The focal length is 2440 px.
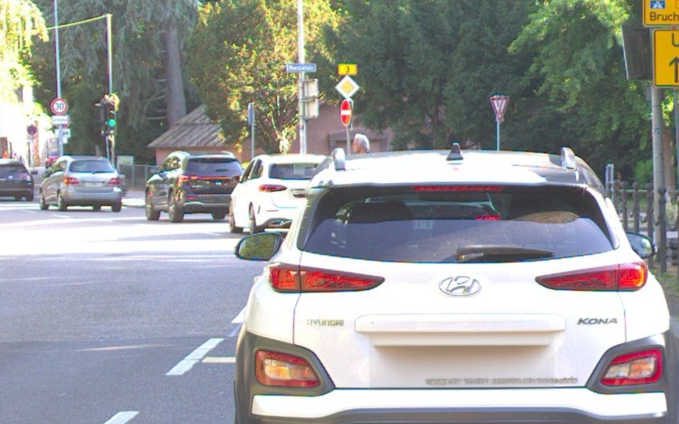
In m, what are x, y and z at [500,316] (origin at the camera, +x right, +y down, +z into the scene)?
(0.61, 0.40, 9.27)

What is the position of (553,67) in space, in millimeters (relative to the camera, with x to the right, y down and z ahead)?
(6021, -4060, 68650)

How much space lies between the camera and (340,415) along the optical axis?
30.5ft

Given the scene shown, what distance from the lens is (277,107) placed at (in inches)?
3081

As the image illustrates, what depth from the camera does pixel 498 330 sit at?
9249mm

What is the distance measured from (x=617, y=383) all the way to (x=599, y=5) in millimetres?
57707

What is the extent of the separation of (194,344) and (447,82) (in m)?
49.7

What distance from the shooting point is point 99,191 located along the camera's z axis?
6911 cm

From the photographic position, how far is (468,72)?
229 feet

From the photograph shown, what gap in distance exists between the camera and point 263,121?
255ft

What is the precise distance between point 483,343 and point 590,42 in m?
58.5

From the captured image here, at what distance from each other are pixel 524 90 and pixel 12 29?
27.6 m

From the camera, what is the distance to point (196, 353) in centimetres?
1926

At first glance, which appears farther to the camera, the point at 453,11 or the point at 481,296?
the point at 453,11

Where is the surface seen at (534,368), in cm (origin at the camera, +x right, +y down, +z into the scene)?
(74, 59, 926)

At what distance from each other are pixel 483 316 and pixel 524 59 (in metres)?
60.4

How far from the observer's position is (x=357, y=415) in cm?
929

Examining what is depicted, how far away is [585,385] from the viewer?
9311 millimetres

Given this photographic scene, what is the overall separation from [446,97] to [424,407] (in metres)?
62.3
